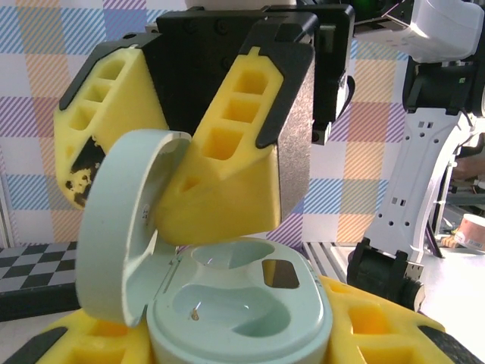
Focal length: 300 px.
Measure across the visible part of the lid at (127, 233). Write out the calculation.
True size ≈ 4.3 cm
Opposite edges: (116, 322), (142, 129)
Size in pixels = √((142 − 116)² + (322 − 129)²) = 195 px
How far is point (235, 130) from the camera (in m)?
0.082
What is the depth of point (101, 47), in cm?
12.6
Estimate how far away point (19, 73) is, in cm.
63.5
